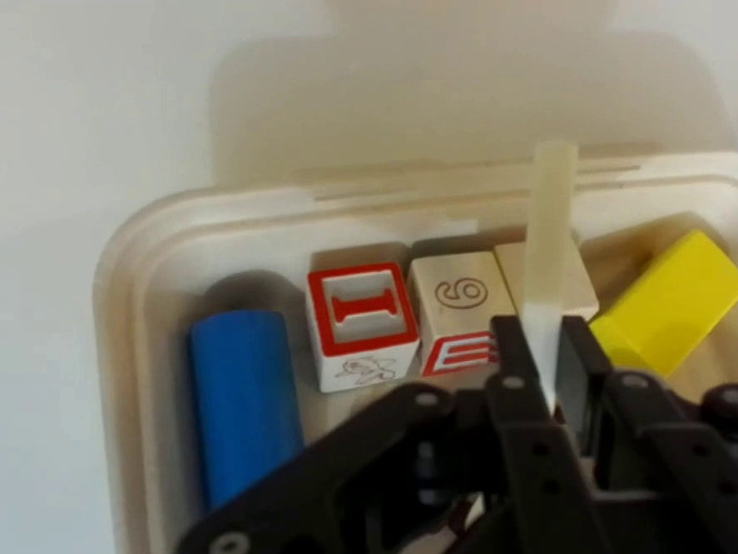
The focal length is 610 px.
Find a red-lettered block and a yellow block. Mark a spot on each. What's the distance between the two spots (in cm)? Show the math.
Red-lettered block: pixel (458, 288), depth ≈ 22.8 cm
Yellow block: pixel (690, 286), depth ≈ 24.3 cm
Difference in the image plane ≈ 9.3 cm
Depth difference = 24.3 - 22.8 = 1.5 cm
Distance = √(difference in the image plane² + depth difference²) = √(9.3² + 1.5²) = 9.4 cm
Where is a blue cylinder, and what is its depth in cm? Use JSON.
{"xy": [240, 348], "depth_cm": 18.5}
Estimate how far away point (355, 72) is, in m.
0.261
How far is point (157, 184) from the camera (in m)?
0.225
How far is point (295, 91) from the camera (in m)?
0.251
